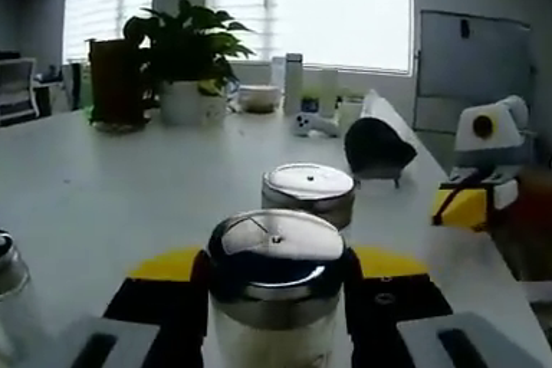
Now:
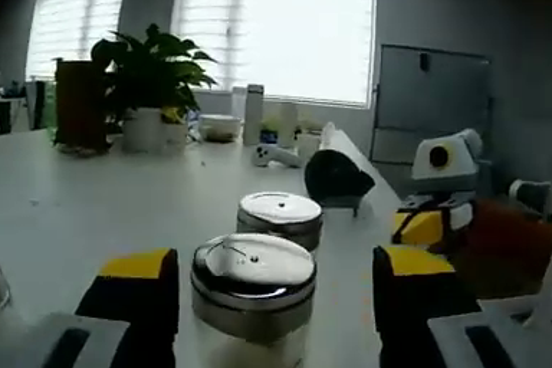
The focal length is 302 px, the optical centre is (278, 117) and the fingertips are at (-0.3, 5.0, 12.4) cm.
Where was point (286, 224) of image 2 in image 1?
[314, 200]
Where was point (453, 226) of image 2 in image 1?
[497, 205]
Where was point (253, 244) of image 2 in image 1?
[277, 221]
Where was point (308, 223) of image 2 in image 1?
[338, 198]
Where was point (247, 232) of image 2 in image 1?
[272, 208]
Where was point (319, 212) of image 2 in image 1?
[352, 185]
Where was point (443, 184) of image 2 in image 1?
[487, 156]
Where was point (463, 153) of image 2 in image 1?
[508, 122]
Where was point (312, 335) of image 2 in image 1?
[338, 324]
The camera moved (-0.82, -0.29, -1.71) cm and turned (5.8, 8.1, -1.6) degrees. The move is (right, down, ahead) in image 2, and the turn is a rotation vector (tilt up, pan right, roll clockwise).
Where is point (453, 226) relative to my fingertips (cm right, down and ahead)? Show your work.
Match in image 1: (497, 205)
Lens distortion: too large to triangulate
Estimated depth ≈ 23.6 cm
Right of the camera ≈ 16.5 cm
Down from the camera ≈ 10.3 cm
From the fingertips = (right, down, depth) − fingertips = (16.5, 10.3, 23.6) − (-0.3, 5.0, 12.4) = (16.8, 5.3, 11.2) cm
Between the fingers? no
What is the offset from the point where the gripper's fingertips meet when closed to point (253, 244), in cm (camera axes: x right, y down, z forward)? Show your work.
Match in image 1: (277, 221)
Lens distortion: small
With the camera's turn undone = (277, 221) rotated by (-5.8, -8.1, 1.6) degrees = (229, 257)
Disparity in x = 229 − 253 = -24 px
Pixels from centre = 229 − 278 = -49 px
Depth = (focal length × move right − pixels from centre × move ahead) / disparity = (302 × (-0.82) − (-49) × (-1.71)) / (-24) = (-247.64 − 83.79) / (-24) = -331.43 / (-24) = 13.8 cm
Right of the camera ≈ -1.2 cm
Down from the camera ≈ 6.2 cm
From the fingertips = (right, down, depth) − fingertips = (-1.2, 6.2, 13.8) − (-0.3, 5.0, 12.4) = (-0.9, 1.2, 1.4) cm
Between the fingers? maybe
